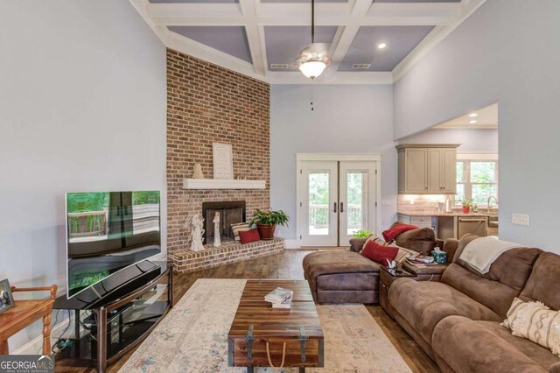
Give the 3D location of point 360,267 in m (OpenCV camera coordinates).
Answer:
(0.98, 0.98, 3.39)

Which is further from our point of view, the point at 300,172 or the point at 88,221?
the point at 300,172

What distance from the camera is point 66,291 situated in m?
2.42

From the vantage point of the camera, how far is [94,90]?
307cm

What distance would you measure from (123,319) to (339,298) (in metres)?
2.37

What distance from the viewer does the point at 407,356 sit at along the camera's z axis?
2.36 m

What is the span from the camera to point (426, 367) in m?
2.22

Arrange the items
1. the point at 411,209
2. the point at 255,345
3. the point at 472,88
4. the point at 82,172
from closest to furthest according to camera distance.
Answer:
the point at 255,345, the point at 82,172, the point at 472,88, the point at 411,209

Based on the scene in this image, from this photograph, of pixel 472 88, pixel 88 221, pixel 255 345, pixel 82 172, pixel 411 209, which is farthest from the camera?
pixel 411 209

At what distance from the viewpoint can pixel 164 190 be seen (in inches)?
191

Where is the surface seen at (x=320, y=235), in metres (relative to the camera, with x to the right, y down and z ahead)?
(0.95, 1.14, 6.57)

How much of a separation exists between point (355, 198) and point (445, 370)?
4.80 meters

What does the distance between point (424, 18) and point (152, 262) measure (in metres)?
5.13

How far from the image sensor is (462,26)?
4.02 metres

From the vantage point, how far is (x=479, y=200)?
6.85 metres

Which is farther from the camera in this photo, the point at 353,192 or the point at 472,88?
the point at 353,192

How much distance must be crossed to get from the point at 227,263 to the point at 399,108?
4935mm

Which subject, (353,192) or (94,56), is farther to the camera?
(353,192)

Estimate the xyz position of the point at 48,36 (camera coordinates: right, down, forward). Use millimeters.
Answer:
(-2033, -1318, 2467)

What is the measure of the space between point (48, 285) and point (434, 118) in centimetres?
557

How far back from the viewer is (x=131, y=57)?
382cm

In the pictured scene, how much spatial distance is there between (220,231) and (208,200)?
2.32 ft

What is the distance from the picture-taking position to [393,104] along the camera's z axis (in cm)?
658
